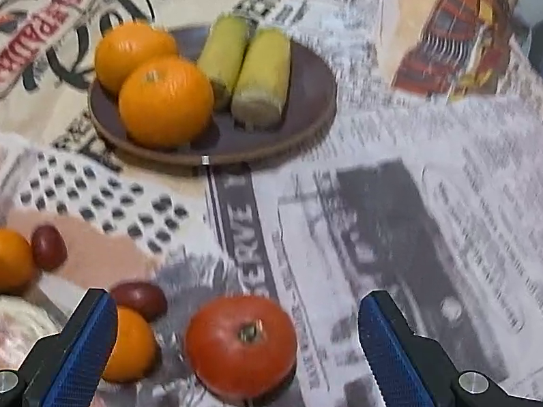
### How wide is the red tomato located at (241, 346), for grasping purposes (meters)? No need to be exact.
Just about 0.05m.

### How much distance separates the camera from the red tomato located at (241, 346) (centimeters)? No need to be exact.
Around 16cm.

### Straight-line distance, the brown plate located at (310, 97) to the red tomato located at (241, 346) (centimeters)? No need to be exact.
Straight line: 21cm.

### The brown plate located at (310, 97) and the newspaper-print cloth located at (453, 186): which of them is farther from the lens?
Farther: the brown plate

